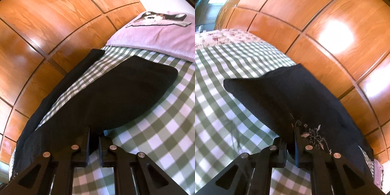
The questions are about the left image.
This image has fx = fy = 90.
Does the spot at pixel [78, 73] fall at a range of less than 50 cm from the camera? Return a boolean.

true

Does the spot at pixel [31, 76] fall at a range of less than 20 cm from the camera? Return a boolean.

false

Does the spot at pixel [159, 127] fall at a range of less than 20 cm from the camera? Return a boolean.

true

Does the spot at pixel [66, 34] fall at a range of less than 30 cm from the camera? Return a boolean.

false

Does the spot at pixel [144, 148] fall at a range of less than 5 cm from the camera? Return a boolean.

false

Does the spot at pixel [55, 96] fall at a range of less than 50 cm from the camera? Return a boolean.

true

